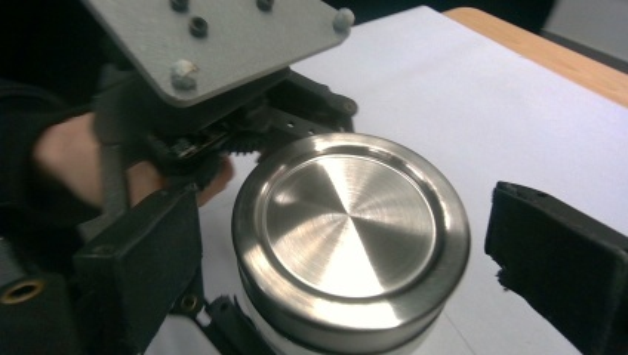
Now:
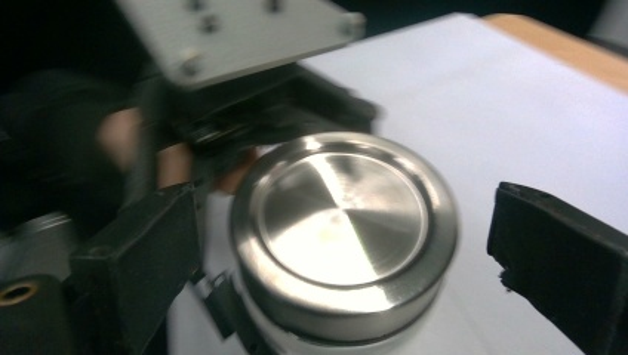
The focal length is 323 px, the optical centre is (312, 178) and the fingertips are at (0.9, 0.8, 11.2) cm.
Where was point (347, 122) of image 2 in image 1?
[326, 119]
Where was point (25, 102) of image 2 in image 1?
out of view
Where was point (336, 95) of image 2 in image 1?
[318, 93]
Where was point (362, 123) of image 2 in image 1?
[342, 120]
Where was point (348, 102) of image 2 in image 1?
[330, 100]
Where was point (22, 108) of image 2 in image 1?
out of view
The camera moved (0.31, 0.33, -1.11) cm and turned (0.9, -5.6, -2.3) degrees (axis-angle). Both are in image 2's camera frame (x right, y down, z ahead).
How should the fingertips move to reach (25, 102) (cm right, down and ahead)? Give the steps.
Match in image 1: out of view, so can't triangulate
Estimated depth ≈ 22.4 cm
Right of the camera ≈ -20.1 cm
Down from the camera ≈ -5.3 cm
Offset = (right, down, depth) − fingertips = (-20.1, -5.3, 22.4) − (0.9, 0.8, 11.2) = (-21.0, -6.1, 11.2) cm
Would the fingertips close on that exact spot? no
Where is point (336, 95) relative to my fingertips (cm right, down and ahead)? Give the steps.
Match in image 1: (318, 93)
Lens distortion: small, but the parallax is too slight for a reliable depth
Estimated depth ≈ 15.3 cm
Right of the camera = (x − centre x) × depth / focal length = (336 − 312) × 15.3 / 323 = 1.1 cm
Down from the camera = (y − centre y) × depth / focal length = (95 − 178) × 15.3 / 323 = -3.9 cm
Offset = (right, down, depth) − fingertips = (1.1, -3.9, 15.3) − (0.9, 0.8, 11.2) = (0.2, -4.7, 4.1) cm
Would the fingertips close on that exact spot? no
